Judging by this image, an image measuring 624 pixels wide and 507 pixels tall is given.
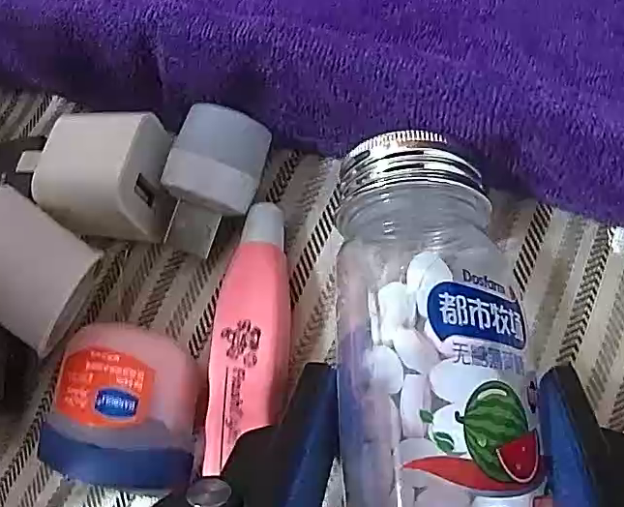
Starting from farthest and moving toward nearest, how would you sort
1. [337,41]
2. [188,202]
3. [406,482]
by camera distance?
[188,202]
[337,41]
[406,482]

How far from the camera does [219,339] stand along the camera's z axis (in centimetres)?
12.4

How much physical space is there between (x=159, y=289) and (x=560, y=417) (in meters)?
0.098

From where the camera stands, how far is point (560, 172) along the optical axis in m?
0.111

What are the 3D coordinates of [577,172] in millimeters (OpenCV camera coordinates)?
(52, -16, 109)

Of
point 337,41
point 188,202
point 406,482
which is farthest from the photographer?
point 188,202

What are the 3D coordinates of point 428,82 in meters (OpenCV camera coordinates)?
(0.022, -0.033, 0.111)

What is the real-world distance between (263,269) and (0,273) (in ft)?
0.201

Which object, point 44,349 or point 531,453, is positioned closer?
point 531,453

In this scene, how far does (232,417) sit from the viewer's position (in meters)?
0.117

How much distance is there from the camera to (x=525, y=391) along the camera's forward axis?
0.102 metres

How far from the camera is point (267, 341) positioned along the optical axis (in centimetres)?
12.3

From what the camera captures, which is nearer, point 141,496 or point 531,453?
point 531,453

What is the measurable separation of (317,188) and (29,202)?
0.239 ft

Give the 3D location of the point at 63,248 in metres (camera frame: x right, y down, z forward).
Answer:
(-0.058, -0.001, 0.130)

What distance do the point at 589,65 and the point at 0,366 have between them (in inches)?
6.84

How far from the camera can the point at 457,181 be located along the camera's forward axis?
0.377 feet

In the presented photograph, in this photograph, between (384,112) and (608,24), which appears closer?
(384,112)

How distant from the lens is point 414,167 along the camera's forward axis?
0.115 meters

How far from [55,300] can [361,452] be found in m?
0.073

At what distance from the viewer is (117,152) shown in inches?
5.21

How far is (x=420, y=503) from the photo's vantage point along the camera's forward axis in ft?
0.300

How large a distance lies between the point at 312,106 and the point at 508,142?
44 mm
